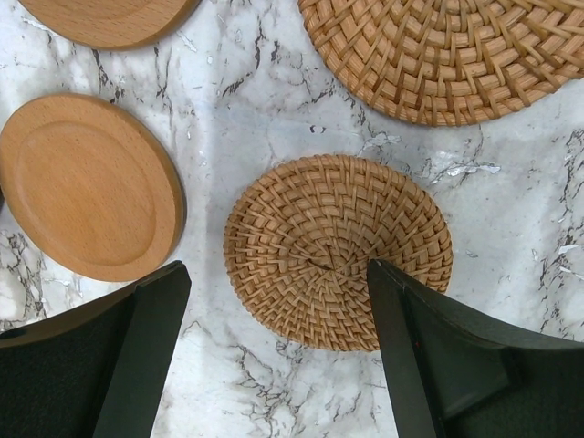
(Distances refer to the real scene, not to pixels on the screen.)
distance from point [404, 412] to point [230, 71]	5.2 in
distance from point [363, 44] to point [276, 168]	2.2 in
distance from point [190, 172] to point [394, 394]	4.6 in
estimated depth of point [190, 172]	6.1 in
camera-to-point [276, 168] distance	5.7 in
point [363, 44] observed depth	4.7 in
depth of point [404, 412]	4.1 in
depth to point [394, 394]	4.6 in
